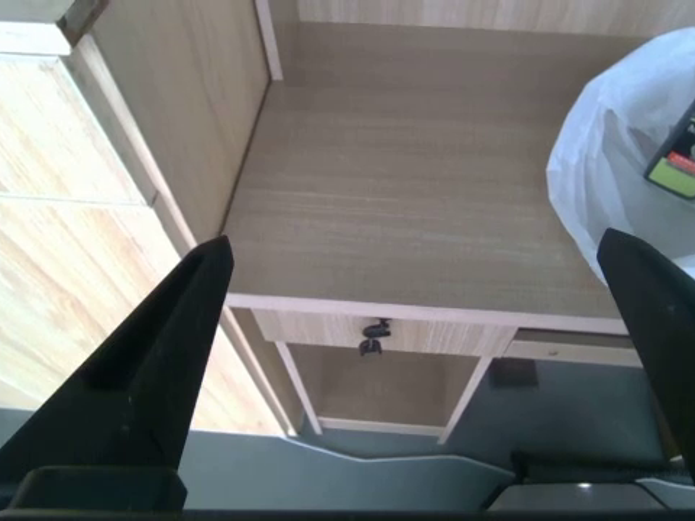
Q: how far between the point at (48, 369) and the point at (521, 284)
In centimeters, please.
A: About 70.0 centimeters.
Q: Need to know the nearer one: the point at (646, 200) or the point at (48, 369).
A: The point at (646, 200).
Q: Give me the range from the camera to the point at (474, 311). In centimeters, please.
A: About 43.3 centimeters.
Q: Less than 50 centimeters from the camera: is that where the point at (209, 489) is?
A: Nope.
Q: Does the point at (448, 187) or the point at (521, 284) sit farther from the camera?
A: The point at (448, 187).
